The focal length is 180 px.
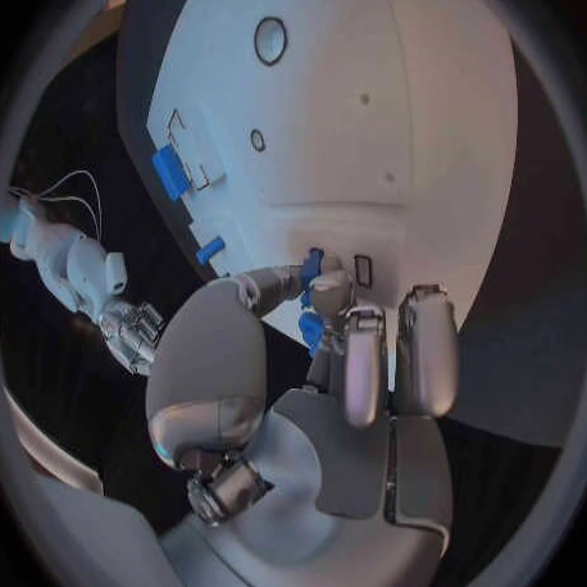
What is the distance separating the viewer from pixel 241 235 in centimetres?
19.3

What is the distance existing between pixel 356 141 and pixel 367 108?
0.045 ft

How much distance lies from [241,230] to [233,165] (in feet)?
0.212

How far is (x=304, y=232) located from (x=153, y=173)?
0.401 m

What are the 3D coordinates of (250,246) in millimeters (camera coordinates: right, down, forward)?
(-50, -44, 196)

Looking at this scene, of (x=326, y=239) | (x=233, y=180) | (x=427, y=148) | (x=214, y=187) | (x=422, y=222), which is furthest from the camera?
(x=214, y=187)

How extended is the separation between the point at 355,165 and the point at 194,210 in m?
0.256

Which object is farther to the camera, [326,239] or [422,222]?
[326,239]

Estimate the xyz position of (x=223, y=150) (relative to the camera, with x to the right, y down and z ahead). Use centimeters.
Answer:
(-6.1, -9.9, 12.4)

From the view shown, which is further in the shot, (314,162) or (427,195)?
(314,162)

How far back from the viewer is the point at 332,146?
0.073 metres

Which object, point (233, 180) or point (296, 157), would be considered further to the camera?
point (233, 180)

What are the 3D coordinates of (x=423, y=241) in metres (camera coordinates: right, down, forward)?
(0.071, -0.023, 0.077)

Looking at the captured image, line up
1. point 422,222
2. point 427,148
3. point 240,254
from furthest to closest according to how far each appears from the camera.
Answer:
point 240,254 → point 422,222 → point 427,148

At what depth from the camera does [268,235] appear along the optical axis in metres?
0.161

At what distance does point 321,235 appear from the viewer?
11.9cm

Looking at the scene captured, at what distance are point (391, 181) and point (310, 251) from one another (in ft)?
0.239

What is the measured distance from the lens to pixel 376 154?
0.063 meters

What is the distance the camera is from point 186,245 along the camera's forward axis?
417 mm

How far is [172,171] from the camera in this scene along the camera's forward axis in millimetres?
166

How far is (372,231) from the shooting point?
0.305 feet

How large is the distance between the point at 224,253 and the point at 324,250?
16.5 cm

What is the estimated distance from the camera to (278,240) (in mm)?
154
